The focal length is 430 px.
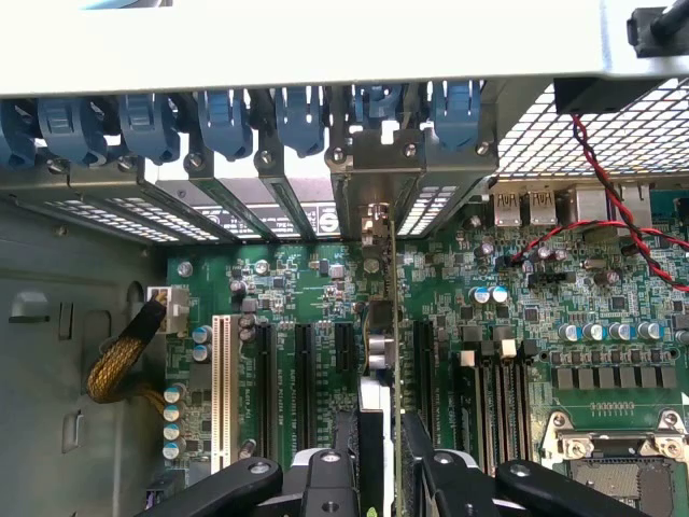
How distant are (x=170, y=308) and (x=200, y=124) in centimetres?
12.1

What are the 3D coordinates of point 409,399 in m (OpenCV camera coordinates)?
(0.034, 0.069, 0.217)

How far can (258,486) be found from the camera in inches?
3.76

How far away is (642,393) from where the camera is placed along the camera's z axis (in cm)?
21.4

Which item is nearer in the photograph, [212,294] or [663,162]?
[663,162]

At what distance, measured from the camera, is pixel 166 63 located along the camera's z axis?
0.079 m

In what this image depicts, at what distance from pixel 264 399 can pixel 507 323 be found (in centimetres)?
13.2

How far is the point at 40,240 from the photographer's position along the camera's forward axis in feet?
0.480

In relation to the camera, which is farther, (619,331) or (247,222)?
(619,331)

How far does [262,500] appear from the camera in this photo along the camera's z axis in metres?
0.096

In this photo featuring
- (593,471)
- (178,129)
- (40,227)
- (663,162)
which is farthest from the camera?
(593,471)

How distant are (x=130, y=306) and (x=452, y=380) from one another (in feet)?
0.543

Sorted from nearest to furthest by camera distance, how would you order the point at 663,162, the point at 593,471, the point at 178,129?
the point at 178,129, the point at 663,162, the point at 593,471

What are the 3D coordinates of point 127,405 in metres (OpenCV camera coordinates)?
(-0.103, 0.067, 0.200)

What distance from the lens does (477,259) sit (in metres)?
0.225

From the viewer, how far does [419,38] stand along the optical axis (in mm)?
78

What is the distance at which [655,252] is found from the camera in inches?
8.77

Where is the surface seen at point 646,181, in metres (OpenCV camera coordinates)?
(0.142, -0.038, 0.196)

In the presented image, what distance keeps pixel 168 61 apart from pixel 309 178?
5.4cm

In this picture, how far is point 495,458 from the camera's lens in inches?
8.27

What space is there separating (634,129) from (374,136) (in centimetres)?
9.4

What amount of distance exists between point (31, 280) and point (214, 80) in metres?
0.111

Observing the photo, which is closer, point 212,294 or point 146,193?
point 146,193
